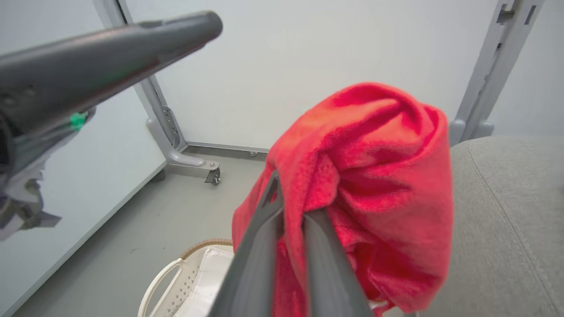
What depth does the camera see the basket near x=176, y=281 at? Report lengths in inches. Return JSON. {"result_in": 16.1}
What depth does the camera see the point at x=501, y=34 at? Report lengths in inches. Return JSON. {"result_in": 17.1}
What depth does the camera see the point at x=344, y=70 at? Report lengths in inches. Return JSON. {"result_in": 22.4}
What depth does the camera see the point at x=59, y=230 at? Report lengths in inches. Return JSON. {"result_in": 20.1}
What depth does the camera see the point at x=70, y=17 at? Report lengths in inches. Return JSON. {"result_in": 18.7}
What depth does the camera see the point at x=224, y=185 at? Report lengths in inches. Return JSON. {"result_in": 31.4}
How far is the basket near x=176, y=281 located from the point at x=224, y=185? Report lengths in inches. Return JSON. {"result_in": 16.3}
depth from camera for the point at x=301, y=173
Report lengths in inches. Return JSON. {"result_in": 3.0}
